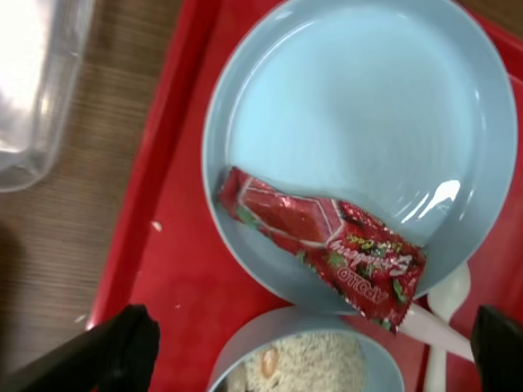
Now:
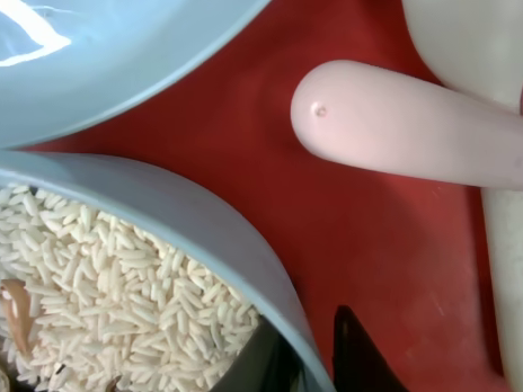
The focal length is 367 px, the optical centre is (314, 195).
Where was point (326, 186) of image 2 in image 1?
[384, 333]
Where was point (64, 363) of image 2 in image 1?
[278, 383]
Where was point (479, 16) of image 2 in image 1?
[446, 296]
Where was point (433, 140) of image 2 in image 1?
[426, 329]
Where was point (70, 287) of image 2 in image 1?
[294, 355]
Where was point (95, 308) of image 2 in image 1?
[302, 363]
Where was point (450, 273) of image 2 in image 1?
[412, 373]
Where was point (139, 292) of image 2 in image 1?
[319, 362]
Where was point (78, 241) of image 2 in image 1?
[303, 338]
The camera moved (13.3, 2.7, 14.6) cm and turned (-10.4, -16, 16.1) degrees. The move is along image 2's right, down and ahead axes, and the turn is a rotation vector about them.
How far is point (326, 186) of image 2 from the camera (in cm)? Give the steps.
Match in image 1: (384, 333)
Lens distortion: small
With the camera's turn undone = (384, 333) rotated by (10.4, 16, -16.1) degrees = (522, 232)
Disparity in x = 522 - 326 = 196 px
Pixels from centre = 522 - 314 = 208 px
Depth = (focal length * move right - pixels from centre * move ahead) / disparity = (367 * 13.3 - 208 * 14.6) / 196 = (4881.1 - 3036.8) / 196 = 1844.3 / 196 = 9.4 cm
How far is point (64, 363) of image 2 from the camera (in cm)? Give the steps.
Match in image 1: (278, 383)
Lens distortion: small
With the camera's turn undone = (278, 383) rotated by (10.4, 16, -16.1) degrees = (422, 298)
Disparity in x = 422 - 64 = 358 px
Pixels from centre = 422 - 314 = 108 px
Depth = (focal length * move right - pixels from centre * move ahead) / disparity = (367 * 13.3 - 108 * 14.6) / 358 = (4881.1 - 1576.8) / 358 = 3304.3 / 358 = 9.2 cm
